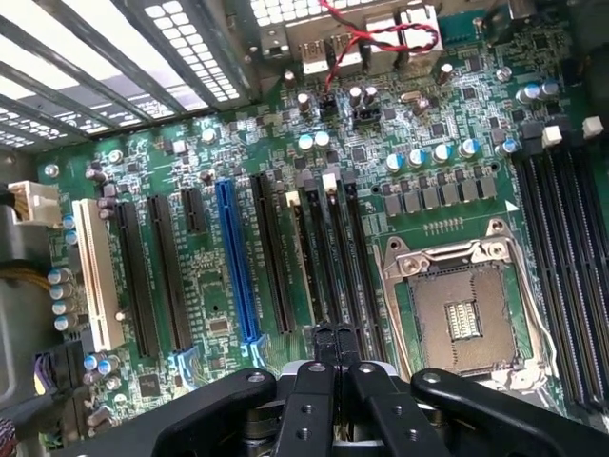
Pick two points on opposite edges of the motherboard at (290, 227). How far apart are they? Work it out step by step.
Physical size ~ 28.9 cm
Opposite edges: (50, 243), (550, 210)
Apparent size = sqrt((550 - 50)**2 + (243 - 210)**2) = 501 px
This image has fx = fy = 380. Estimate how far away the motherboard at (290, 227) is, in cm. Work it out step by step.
Distance from the camera = focal length * physical size / apparent size = 380 * 28.9 / 501 = 21.9 cm
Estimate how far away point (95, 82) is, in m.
0.166
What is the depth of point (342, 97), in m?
0.213
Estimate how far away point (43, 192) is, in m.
0.213
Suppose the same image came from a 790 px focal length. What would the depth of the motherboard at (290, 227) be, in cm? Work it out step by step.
Distance from the camera = focal length * physical size / apparent size = 790 * 28.9 / 501 = 45.6 cm
